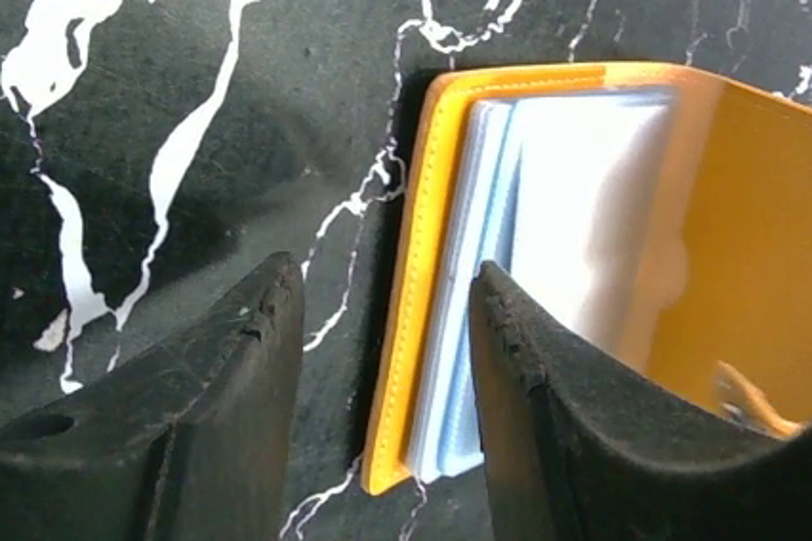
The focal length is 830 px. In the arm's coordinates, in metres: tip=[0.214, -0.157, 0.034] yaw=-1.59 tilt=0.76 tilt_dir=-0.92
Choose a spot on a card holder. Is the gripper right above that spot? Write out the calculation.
Card holder: pixel (776, 195)
Where the gripper would land: (318, 221)
Offset right in the image ≈ 0.090 m
Offset up in the image ≈ -0.002 m
Image right, in the arm's axes = (cos(yaw), sin(yaw)) = (cos(-1.59), sin(-1.59)) = (-0.019, -1.000)
Image up, in the arm's axes = (-sin(yaw), cos(yaw)) = (1.000, -0.019)
Move = offset right × image right + offset up × image up = 0.090 × (-0.019, -1.000) + (-0.002) × (1.000, -0.019) = (-0.004, -0.090) m
Target = tip + move = (0.214, -0.157) + (-0.004, -0.090) = (0.210, -0.247) m
Distance to move = √((-0.004)² + (-0.090)²) = 0.090 m
Lined up (within 0.02 m)? 0.090 ≥ 0.02, so no
